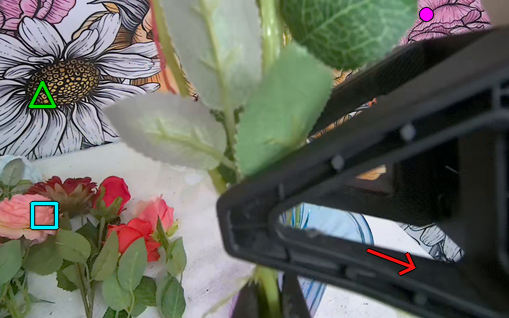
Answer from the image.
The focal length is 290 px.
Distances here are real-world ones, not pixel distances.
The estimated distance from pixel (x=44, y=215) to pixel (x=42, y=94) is 20.8 centimetres.
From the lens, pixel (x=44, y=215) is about 37.3 centimetres away.
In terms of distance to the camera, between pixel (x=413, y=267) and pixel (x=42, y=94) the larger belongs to pixel (x=42, y=94).
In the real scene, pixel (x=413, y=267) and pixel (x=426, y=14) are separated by 65.0 centimetres, point to point.
